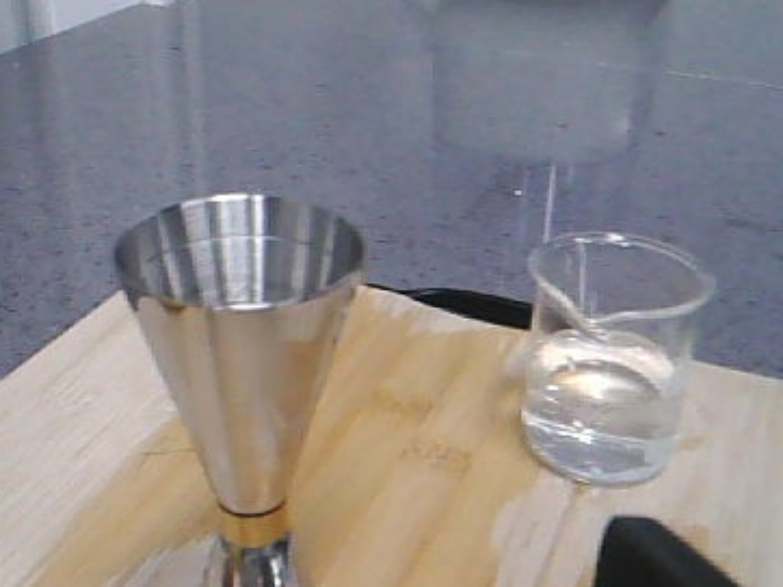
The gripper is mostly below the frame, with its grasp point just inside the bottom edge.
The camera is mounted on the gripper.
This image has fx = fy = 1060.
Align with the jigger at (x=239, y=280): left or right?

left

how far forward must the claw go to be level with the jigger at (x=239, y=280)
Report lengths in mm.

97 mm

